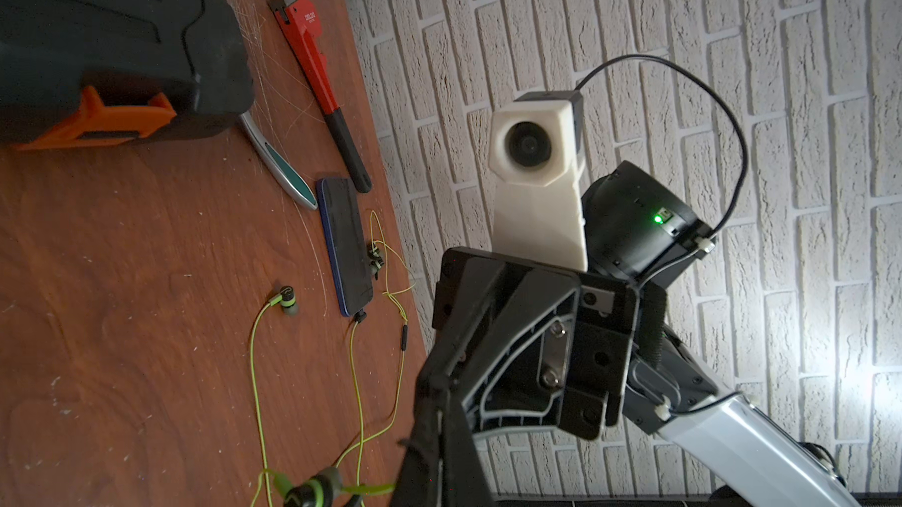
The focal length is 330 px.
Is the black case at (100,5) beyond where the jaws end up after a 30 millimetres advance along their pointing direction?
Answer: yes
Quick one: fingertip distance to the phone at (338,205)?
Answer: 30.5 centimetres
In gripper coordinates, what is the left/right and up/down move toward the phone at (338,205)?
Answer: left 11.5 centimetres, down 6.8 centimetres
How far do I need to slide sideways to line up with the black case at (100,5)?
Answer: left 12.0 centimetres
